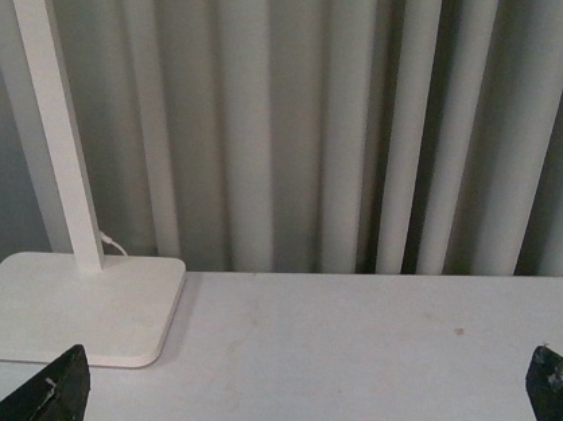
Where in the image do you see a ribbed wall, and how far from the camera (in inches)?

(361, 71), 20.3 inches

